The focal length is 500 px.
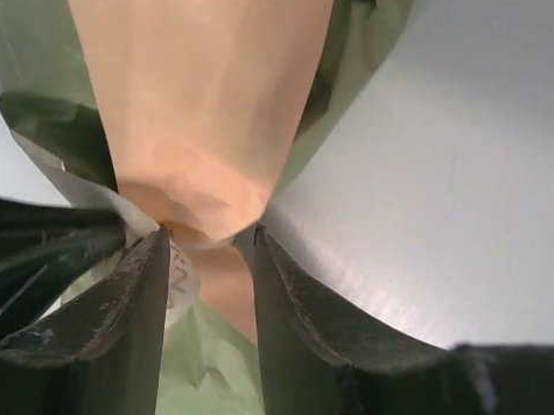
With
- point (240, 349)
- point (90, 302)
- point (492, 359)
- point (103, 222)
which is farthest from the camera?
point (240, 349)

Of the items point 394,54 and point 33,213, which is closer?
point 33,213

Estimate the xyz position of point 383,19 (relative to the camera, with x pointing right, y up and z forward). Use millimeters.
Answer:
(41, 75, 201)

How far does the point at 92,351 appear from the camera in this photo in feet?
0.210

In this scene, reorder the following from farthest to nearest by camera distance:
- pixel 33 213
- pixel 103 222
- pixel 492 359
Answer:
1. pixel 103 222
2. pixel 33 213
3. pixel 492 359

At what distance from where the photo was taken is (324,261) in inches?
9.65

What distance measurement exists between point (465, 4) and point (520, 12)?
1.9 cm

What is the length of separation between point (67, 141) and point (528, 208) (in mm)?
188

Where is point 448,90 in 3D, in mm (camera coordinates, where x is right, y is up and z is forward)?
(68, 47, 209)

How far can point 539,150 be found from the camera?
20.5 cm

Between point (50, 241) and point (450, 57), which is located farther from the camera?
point (450, 57)

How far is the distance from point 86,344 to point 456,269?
0.189 m

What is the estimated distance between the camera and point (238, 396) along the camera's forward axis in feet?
0.769

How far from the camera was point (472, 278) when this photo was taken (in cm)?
22.6

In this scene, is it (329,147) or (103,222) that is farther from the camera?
(329,147)

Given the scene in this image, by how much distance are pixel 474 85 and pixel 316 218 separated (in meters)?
0.087

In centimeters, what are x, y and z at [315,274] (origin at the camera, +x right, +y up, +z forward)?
(1.7, -3.2, 24.8)

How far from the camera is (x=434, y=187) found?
0.221 m

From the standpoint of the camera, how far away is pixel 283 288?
0.099m

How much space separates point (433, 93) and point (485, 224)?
0.190 feet

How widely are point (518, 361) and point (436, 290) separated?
20.6 centimetres

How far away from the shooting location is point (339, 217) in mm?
237

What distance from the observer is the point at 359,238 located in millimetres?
237
